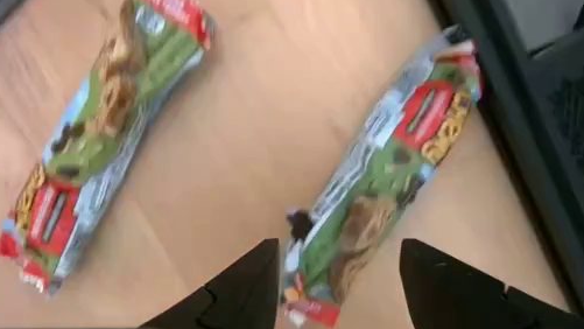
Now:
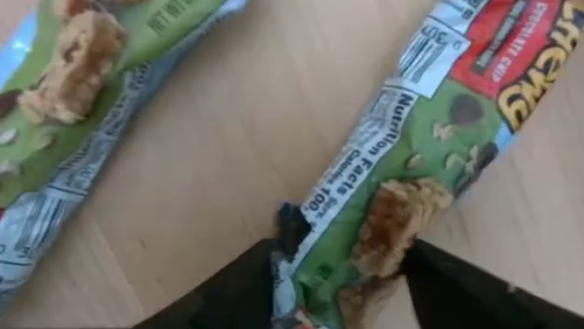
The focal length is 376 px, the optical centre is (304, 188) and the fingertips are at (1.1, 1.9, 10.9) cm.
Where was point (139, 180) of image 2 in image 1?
[158, 168]
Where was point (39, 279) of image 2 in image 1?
[99, 230]
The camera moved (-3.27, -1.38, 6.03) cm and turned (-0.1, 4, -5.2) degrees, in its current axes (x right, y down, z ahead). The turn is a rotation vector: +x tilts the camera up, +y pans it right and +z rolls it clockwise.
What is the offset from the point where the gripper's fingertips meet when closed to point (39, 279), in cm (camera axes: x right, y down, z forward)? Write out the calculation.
In image 1: (99, 230)
Lens distortion: small
Corrected for the turn = (99, 230) rotated by (0.1, -4, 5.2) degrees = (60, 210)
Shift in y = 210 − 279 = -69 px
Pixels from centre = 210 − 188 = 22 px
Depth = (focal length × move down − pixels from centre × move ahead) ÷ shift = (376 × (-1.38) − 22 × 6.03) ÷ (-69) = (-518.88 − 132.66) ÷ (-69) = -651.54 ÷ (-69) = 9.4 cm
Right of the camera = (x − centre x) × depth ÷ focal length = (39 − 304) × 9.4 ÷ 376 = -6.6 cm
Down from the camera = (y − centre y) × depth ÷ focal length = (279 − 188) × 9.4 ÷ 376 = 2.3 cm
From the fingertips = (right, down, depth) − fingertips = (-6.6, 2.3, 9.4) − (1.1, 1.9, 10.9) = (-7.7, 0.4, -1.5) cm
Between the fingers? no
